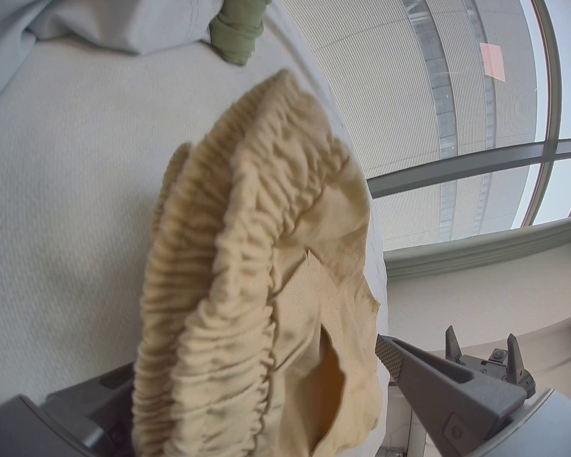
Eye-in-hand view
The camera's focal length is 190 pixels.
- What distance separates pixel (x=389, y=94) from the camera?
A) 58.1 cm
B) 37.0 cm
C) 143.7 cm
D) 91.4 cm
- D) 91.4 cm
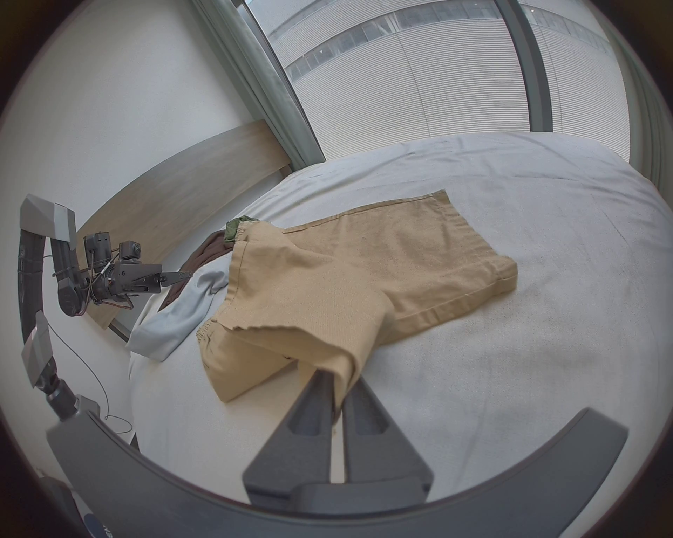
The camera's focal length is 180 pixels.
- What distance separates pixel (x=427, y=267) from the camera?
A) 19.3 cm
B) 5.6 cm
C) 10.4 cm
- A) 19.3 cm
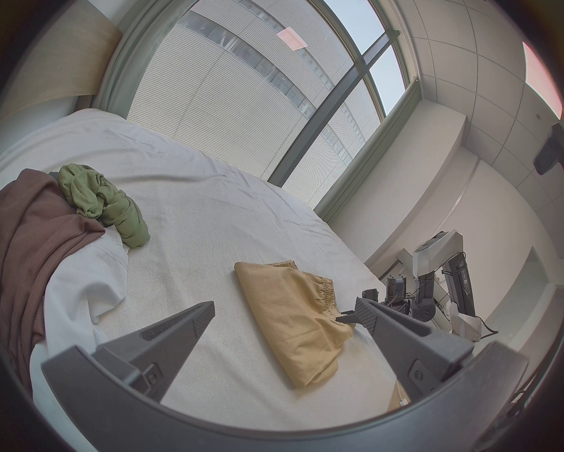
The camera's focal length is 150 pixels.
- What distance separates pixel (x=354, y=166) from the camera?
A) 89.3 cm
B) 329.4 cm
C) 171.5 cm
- C) 171.5 cm
